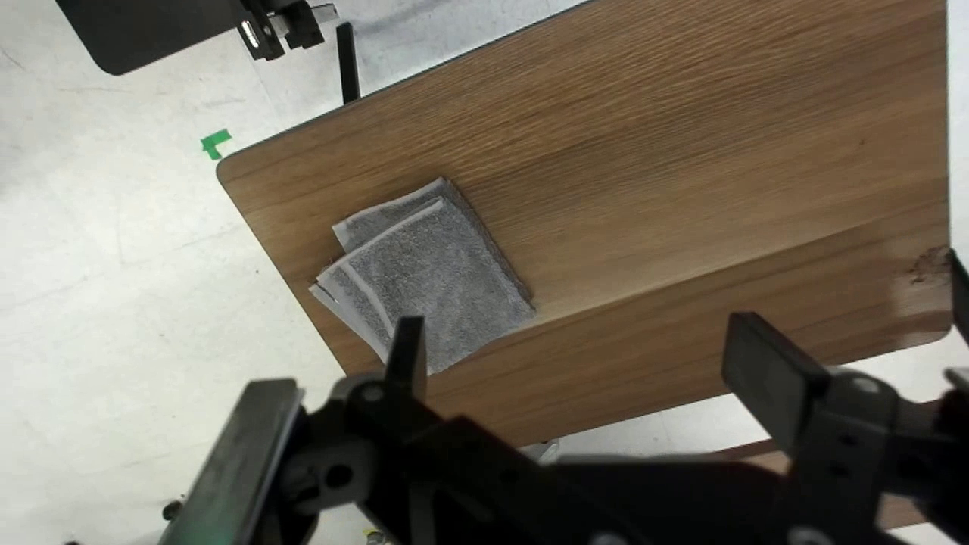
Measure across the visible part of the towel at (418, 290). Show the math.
Physical span ≈ 17.9 cm
Opposite edges: (372, 207), (458, 361)
Span in pixels = √((458 − 372)² + (361 − 207)²) = 176 px
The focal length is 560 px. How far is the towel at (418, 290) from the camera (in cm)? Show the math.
Distance = focal length × physical span ÷ span in pixels = 560 × 17.9 ÷ 176 = 57.0 cm
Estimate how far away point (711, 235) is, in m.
0.541
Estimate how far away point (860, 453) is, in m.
0.088
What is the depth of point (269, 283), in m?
1.361
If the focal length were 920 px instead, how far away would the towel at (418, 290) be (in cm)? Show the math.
Distance = focal length × physical span ÷ span in pixels = 920 × 17.9 ÷ 176 = 93.6 cm
